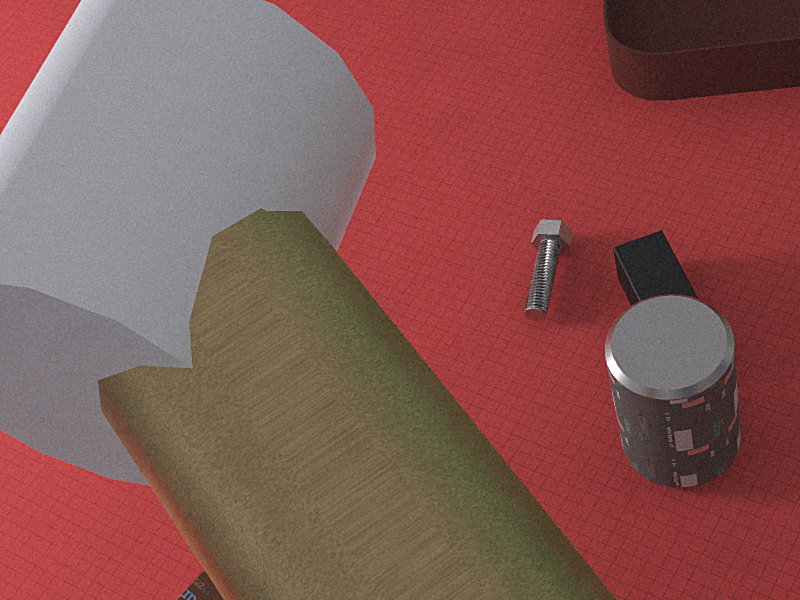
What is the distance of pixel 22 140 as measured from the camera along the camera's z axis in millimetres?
405

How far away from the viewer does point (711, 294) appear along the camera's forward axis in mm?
963

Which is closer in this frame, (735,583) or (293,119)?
(293,119)

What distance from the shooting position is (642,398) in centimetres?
80.6

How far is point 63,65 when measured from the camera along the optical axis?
1.386ft

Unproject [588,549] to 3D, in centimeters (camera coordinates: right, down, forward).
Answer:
(11.6, 15.3, 87.1)

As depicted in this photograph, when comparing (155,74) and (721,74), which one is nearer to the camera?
(155,74)

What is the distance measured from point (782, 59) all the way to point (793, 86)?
30mm

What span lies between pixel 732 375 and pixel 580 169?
284mm

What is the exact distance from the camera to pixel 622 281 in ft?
3.186

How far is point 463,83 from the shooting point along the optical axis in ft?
3.735

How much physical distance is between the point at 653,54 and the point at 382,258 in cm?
25.0

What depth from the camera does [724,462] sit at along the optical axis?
0.870m

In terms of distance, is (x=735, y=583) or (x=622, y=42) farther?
(x=622, y=42)

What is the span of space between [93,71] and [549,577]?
196 millimetres

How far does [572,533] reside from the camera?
880 millimetres

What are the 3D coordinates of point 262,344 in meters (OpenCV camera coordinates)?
(-0.036, 0.012, 0.372)
